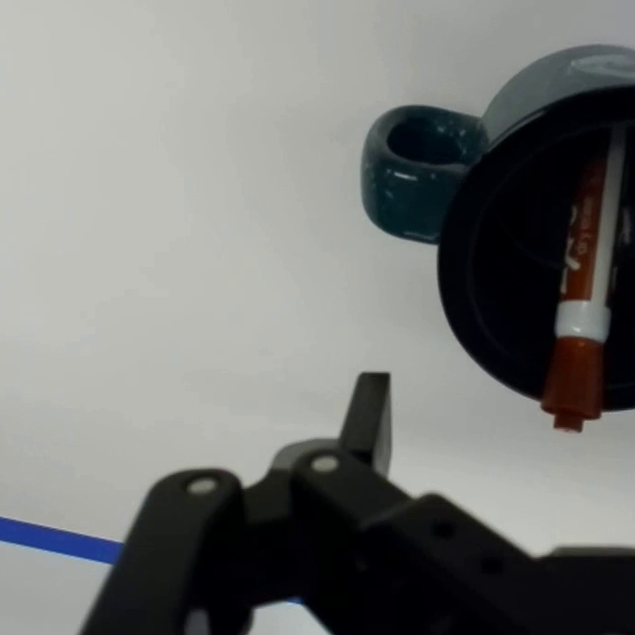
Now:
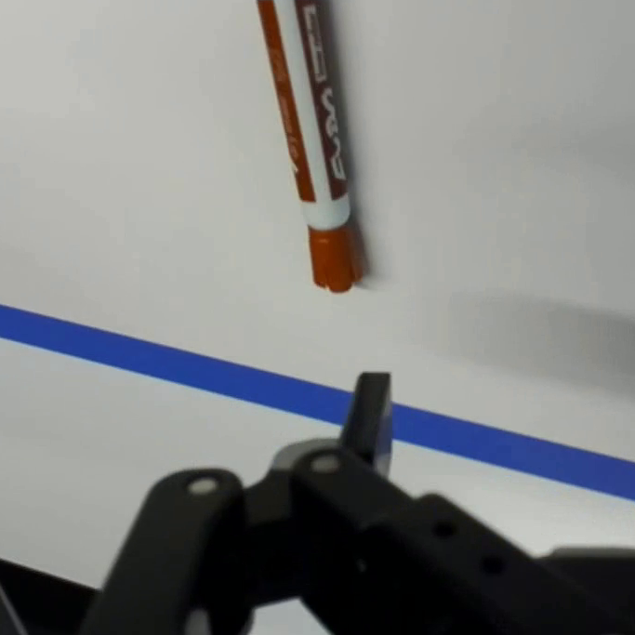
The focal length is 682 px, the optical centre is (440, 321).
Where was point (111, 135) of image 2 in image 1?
[84, 408]
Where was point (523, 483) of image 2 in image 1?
hidden
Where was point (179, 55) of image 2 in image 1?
[145, 373]
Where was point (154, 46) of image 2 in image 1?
[127, 367]
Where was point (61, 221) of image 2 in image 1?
[30, 452]
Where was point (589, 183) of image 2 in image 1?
[403, 455]
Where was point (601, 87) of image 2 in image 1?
[407, 413]
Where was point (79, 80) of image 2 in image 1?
[66, 378]
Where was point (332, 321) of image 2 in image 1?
hidden
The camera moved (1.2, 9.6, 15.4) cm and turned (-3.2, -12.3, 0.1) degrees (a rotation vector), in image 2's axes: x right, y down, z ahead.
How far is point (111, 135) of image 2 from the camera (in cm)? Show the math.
In image 1: (84, 408)
Lens distortion: small
With the camera's turn undone = (84, 408) rotated by (3.2, 12.3, -0.1) degrees = (255, 364)
Disparity in y = 364 - 135 = 229 px
Pixels from centre = 364 - 321 = 43 px
Depth = (focal length · move down - pixels from centre · move ahead) / disparity = (682 · 9.6 - 43 · 15.4) / 229 = (6547.2 - 662.2) / 229 = 5885 / 229 = 25.7 cm
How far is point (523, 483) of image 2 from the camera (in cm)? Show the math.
In image 1: hidden, so can't triangulate
Depth ≈ 30.1 cm
